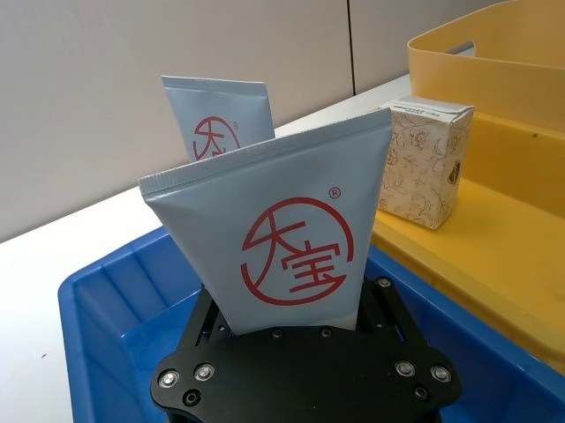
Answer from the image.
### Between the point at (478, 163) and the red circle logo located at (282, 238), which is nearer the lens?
the red circle logo located at (282, 238)

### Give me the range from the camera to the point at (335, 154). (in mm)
91 mm

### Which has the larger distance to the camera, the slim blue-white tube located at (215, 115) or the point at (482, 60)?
the point at (482, 60)

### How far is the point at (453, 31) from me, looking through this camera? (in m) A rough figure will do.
0.38 m

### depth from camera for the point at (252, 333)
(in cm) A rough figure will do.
12 cm

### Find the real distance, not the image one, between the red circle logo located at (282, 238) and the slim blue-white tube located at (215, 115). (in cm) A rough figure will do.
10 cm

